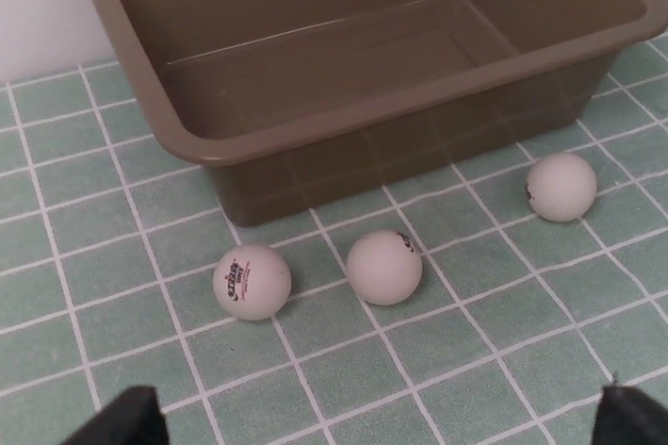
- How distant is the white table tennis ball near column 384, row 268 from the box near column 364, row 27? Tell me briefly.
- About 25.9cm, straight-line.
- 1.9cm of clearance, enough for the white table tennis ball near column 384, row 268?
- Nope.
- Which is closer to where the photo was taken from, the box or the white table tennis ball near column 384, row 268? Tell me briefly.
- Should be the white table tennis ball.
